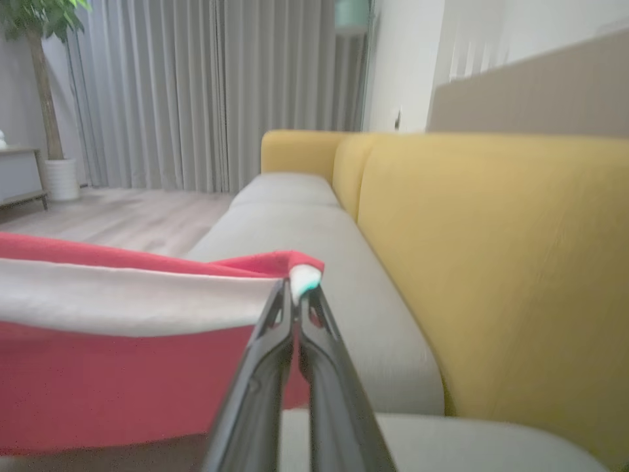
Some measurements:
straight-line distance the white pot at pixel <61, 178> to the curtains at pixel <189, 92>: 4.9 feet
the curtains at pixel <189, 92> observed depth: 11.0 feet
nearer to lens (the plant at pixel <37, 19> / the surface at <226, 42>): The plant at pixel <37, 19>
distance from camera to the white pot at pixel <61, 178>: 8.9 feet
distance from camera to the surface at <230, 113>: 11.3 feet
